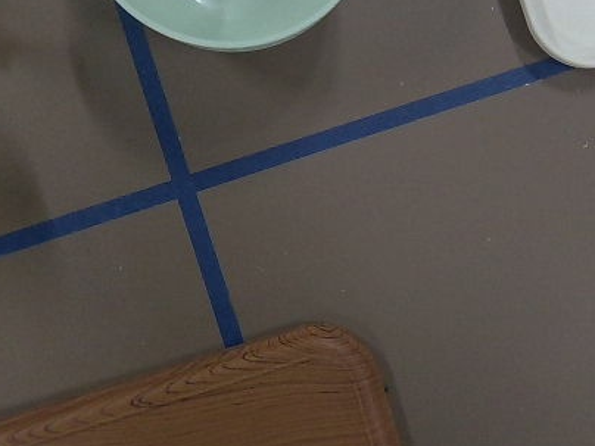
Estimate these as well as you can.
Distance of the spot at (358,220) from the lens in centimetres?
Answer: 35.4 centimetres
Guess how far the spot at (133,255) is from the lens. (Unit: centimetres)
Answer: 35.4 centimetres
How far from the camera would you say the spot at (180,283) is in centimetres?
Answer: 35.3 centimetres
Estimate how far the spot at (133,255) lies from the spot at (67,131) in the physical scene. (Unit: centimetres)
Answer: 7.2 centimetres
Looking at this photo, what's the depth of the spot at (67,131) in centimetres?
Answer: 35.6 centimetres
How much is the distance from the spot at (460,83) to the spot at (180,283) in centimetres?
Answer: 17.9 centimetres
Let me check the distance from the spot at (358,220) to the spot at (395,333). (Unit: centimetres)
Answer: 6.1 centimetres
